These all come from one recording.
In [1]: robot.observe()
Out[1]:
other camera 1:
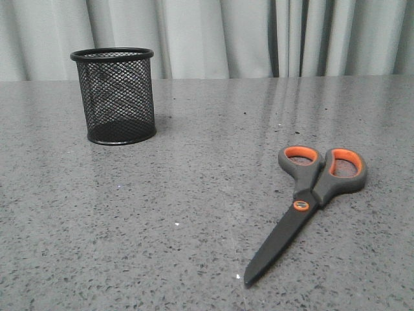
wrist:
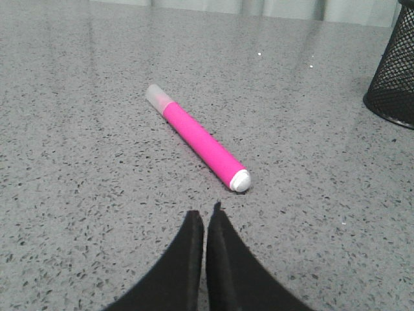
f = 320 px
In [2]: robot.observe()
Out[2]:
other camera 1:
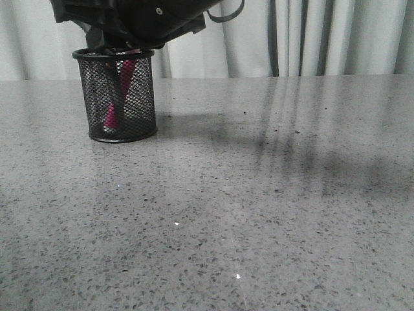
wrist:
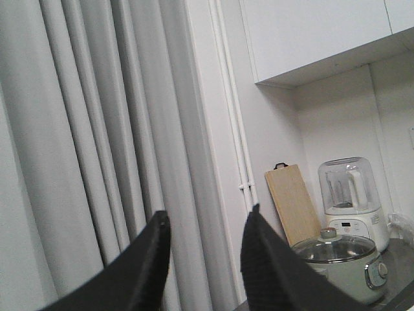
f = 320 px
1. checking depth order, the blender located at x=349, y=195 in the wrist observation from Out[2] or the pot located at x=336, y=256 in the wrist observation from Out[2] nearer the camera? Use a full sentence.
Of the blender located at x=349, y=195 in the wrist observation from Out[2] and the pot located at x=336, y=256 in the wrist observation from Out[2], nearest the camera position is the pot.
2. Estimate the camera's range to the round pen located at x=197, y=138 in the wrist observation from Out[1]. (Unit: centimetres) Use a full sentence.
From where the picture was taken, the round pen located at x=197, y=138 in the wrist observation from Out[1] is about 22.1 centimeters away.
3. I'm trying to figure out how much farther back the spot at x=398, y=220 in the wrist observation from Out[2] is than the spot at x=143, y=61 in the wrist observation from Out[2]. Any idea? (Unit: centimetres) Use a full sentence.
From the camera, the spot at x=398, y=220 in the wrist observation from Out[2] is more distant than the spot at x=143, y=61 in the wrist observation from Out[2] by 40.1 centimeters.
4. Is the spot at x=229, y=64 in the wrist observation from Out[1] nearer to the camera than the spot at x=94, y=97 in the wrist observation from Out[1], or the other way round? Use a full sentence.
Of the spot at x=94, y=97 in the wrist observation from Out[1] and the spot at x=229, y=64 in the wrist observation from Out[1], the camera is closer to the spot at x=94, y=97 in the wrist observation from Out[1].
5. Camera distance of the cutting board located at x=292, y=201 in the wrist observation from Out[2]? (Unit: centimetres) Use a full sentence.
The cutting board located at x=292, y=201 in the wrist observation from Out[2] is at a depth of 130.6 centimeters.
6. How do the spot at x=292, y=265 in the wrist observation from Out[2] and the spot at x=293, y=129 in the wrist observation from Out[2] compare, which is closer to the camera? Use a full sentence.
Between the spot at x=292, y=265 in the wrist observation from Out[2] and the spot at x=293, y=129 in the wrist observation from Out[2], the one that comes first in depth is the spot at x=292, y=265 in the wrist observation from Out[2].
